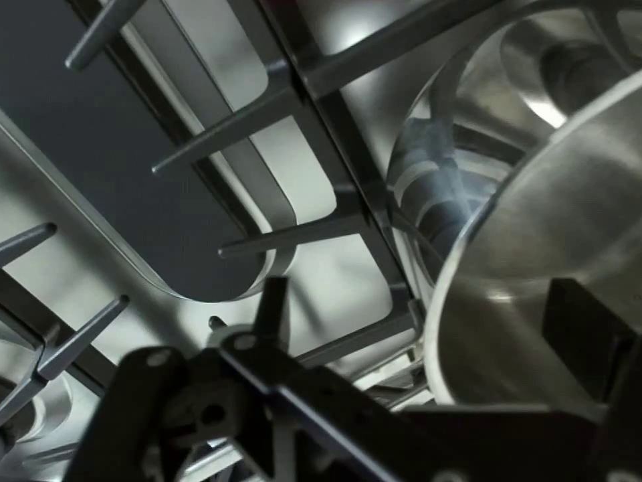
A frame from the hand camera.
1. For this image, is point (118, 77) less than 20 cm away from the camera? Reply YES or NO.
NO.
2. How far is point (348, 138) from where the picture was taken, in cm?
From where the picture was taken, point (348, 138) is about 25.8 cm away.
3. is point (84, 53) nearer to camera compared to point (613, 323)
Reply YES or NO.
NO.
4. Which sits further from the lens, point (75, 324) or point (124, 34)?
Of the pair point (124, 34) and point (75, 324), the one farther out is point (75, 324).
